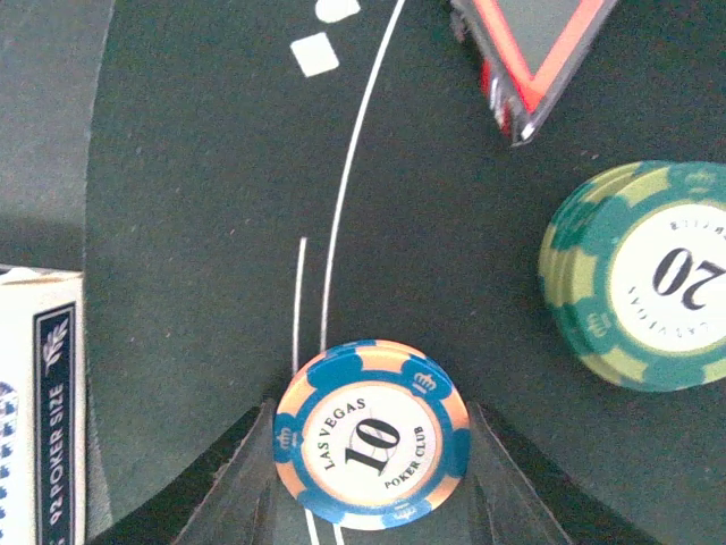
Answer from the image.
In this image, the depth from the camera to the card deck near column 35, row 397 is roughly 8.1 cm.
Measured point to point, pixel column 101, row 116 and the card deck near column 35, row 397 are 5.6 cm apart.
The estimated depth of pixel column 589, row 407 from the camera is 9.5 cm.
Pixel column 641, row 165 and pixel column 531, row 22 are 3.4 cm apart.
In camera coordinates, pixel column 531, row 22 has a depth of 7.4 cm.
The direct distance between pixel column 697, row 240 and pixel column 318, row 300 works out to 7.0 cm.
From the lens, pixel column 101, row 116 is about 8.8 cm away.
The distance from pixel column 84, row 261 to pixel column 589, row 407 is 11.2 cm.
